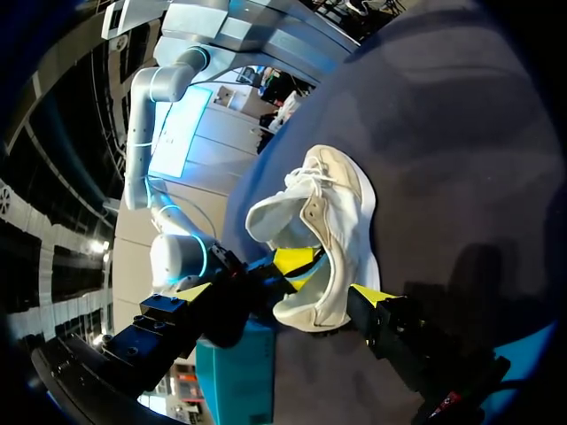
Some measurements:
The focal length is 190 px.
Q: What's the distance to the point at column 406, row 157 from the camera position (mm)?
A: 202
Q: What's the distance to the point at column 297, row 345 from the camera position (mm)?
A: 295
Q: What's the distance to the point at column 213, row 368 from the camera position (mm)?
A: 517
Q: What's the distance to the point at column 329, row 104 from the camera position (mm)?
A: 390
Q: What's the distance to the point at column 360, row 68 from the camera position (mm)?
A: 303
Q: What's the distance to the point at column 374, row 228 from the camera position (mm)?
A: 232
